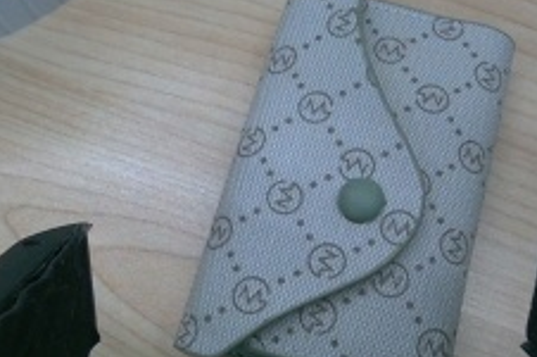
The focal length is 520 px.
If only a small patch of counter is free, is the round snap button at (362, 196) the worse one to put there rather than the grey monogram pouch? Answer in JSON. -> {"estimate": "no"}
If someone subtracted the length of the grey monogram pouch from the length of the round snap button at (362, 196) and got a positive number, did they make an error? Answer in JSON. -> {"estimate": "yes"}
